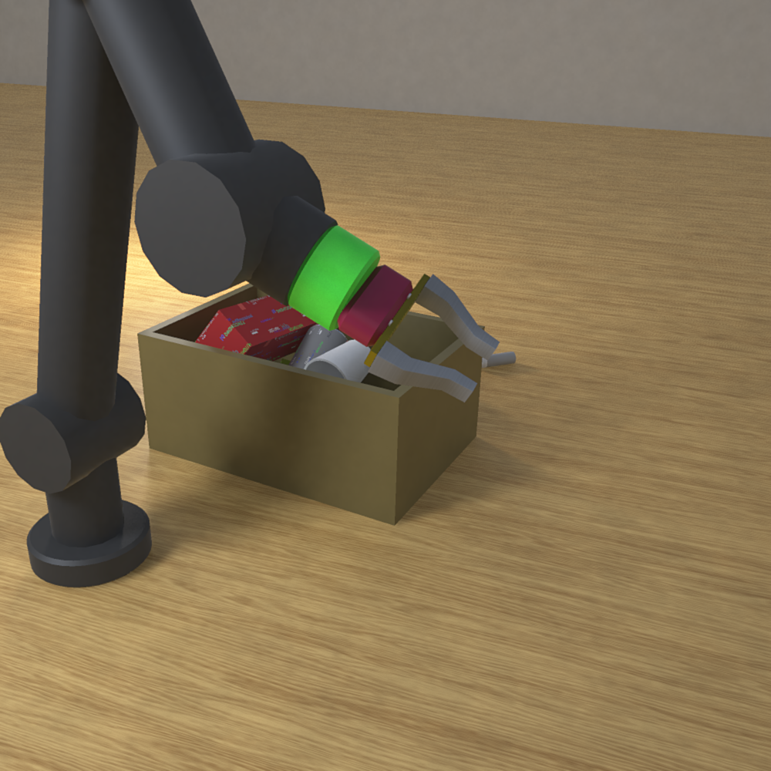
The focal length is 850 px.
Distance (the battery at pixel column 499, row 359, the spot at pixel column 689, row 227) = 3.9 feet
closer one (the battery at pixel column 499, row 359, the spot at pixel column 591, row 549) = the spot at pixel column 591, row 549
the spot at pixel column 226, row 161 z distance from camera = 2.0 feet
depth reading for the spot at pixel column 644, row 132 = 13.3 feet
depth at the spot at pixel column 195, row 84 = 2.0 feet
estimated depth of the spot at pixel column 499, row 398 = 4.4 feet
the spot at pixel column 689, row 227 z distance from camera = 7.8 feet
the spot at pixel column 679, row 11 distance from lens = 12.9 feet
